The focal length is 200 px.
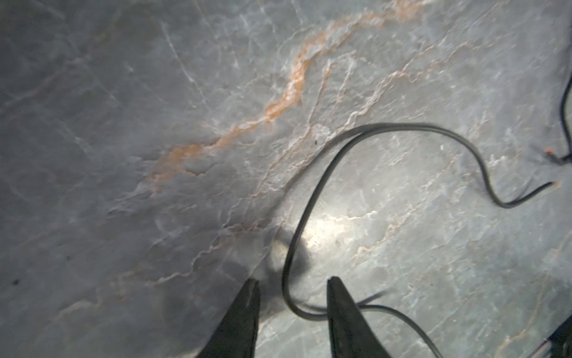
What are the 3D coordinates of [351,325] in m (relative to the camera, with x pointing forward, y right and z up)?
(0.066, 0.020, -0.046)

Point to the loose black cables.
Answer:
(315,194)

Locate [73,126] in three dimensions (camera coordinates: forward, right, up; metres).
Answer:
(0.072, -0.078, 0.017)

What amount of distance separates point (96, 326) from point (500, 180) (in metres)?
0.261

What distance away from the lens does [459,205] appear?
0.474 feet

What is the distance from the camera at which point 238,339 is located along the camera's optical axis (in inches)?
2.44

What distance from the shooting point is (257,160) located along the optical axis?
95 mm

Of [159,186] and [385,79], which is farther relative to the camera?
[385,79]

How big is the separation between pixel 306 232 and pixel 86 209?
0.304ft

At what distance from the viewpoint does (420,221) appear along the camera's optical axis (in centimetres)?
13.3

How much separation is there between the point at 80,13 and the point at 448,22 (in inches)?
7.17

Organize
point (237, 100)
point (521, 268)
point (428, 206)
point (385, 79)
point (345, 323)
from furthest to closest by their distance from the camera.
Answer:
point (521, 268) → point (428, 206) → point (385, 79) → point (237, 100) → point (345, 323)

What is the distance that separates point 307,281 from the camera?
110mm

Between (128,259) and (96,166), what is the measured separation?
0.036 metres

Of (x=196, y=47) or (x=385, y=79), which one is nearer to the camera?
(x=196, y=47)

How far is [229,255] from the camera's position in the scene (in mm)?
95

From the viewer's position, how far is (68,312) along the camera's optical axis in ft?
0.255

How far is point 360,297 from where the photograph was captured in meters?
0.124
